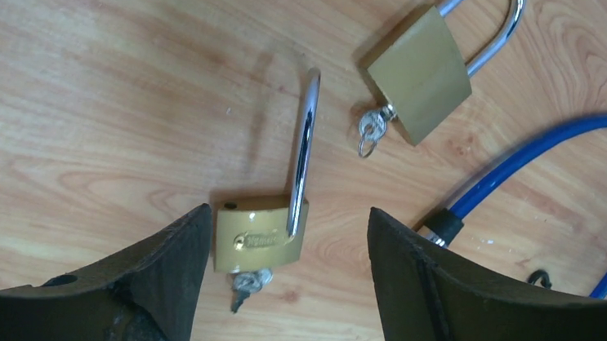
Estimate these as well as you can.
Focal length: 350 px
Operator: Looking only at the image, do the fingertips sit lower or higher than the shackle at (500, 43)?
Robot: Lower.
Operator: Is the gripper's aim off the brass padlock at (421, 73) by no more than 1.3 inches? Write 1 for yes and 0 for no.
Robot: 0
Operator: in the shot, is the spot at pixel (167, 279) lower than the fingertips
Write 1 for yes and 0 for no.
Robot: 1.
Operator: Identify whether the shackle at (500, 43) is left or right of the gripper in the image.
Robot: Right.
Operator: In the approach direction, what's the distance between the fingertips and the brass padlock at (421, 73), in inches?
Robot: Around 3.5 inches.
